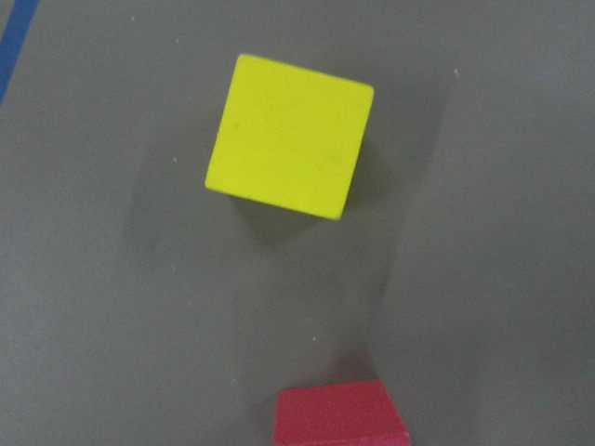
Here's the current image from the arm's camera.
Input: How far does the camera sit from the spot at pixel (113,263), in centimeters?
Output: around 20.2 cm
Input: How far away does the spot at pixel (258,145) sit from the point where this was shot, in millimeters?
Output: around 150 mm
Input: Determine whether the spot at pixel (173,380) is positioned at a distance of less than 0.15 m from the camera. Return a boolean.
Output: false
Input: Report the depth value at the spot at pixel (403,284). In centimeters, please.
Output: around 20.3 cm
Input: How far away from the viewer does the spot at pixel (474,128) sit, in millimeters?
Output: around 201 mm
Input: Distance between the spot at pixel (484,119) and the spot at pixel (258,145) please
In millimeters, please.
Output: around 115 mm
